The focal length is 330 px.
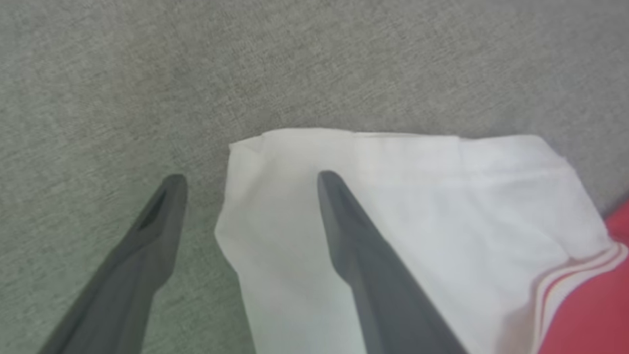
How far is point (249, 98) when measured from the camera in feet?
0.402

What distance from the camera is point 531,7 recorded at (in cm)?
15.0

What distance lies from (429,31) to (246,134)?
0.283ft

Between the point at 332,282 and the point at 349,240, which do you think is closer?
the point at 349,240

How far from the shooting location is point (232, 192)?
0.394ft

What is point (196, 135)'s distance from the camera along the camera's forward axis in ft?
0.388

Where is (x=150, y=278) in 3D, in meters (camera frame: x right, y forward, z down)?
(-0.039, 0.075, 0.024)

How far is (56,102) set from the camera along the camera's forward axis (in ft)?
0.356

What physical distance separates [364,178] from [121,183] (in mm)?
89

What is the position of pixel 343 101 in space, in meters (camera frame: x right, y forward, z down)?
(0.011, 0.130, -0.030)

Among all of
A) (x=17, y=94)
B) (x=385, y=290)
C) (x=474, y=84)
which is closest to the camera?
(x=385, y=290)

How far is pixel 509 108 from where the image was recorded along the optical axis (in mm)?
147

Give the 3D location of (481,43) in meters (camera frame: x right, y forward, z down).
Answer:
(0.070, 0.144, -0.056)

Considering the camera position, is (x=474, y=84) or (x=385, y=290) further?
(x=474, y=84)

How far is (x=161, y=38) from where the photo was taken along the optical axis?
117mm

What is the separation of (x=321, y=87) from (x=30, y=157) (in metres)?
0.112

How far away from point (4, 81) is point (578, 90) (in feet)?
0.773

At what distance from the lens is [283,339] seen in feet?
0.402

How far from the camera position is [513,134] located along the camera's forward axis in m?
0.147

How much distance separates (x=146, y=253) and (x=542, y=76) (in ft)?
0.553

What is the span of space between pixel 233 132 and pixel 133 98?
40mm

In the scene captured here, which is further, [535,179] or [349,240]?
[535,179]

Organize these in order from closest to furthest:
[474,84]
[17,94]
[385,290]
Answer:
[385,290] → [17,94] → [474,84]
